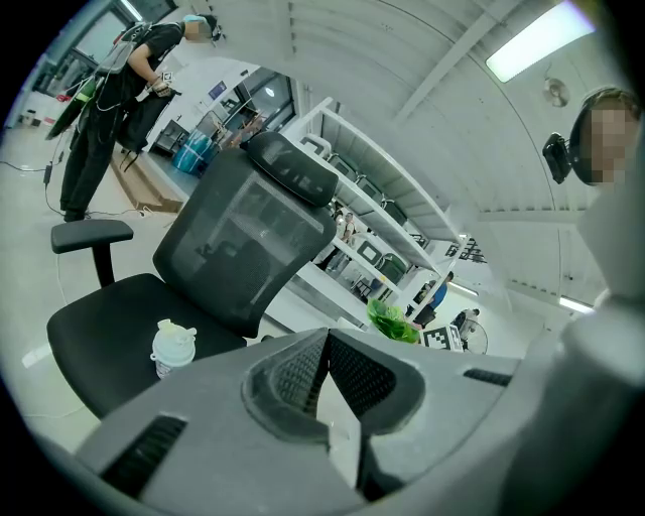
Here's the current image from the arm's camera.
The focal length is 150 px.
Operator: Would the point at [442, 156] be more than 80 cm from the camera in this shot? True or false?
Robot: True.
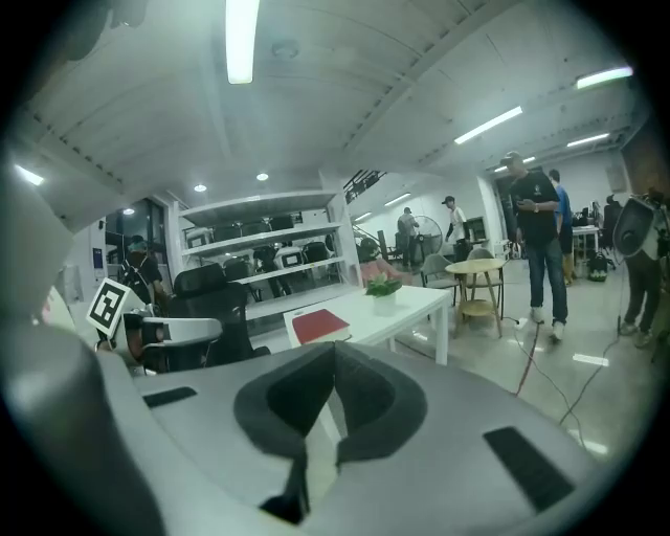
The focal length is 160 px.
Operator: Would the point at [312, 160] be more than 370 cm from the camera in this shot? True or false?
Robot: False.
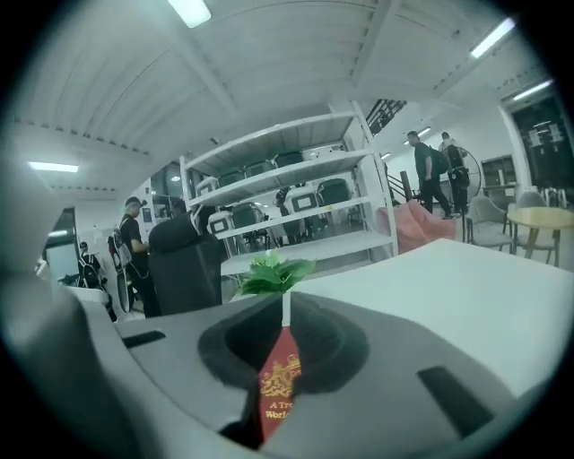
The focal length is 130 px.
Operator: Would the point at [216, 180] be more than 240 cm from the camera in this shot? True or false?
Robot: False.
